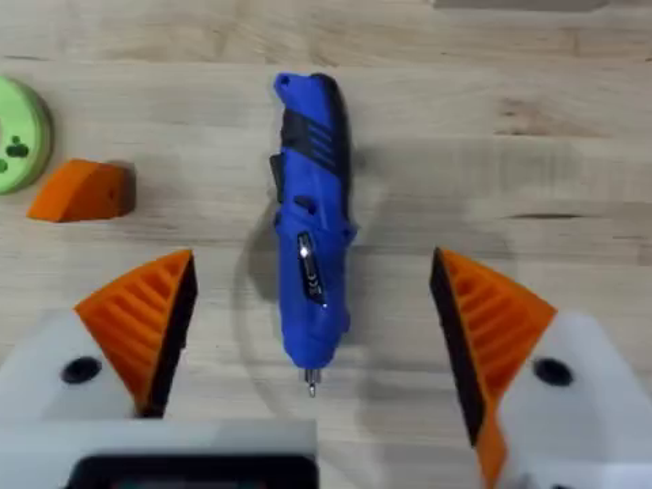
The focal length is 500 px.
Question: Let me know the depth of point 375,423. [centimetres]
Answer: 38.7 cm

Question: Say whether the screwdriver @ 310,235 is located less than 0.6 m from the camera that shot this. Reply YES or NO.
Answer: YES

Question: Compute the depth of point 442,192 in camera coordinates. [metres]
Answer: 0.373 m

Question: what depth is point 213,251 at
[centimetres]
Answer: 37.4 cm

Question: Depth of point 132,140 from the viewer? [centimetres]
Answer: 36.6 cm

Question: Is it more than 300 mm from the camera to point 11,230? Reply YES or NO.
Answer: YES

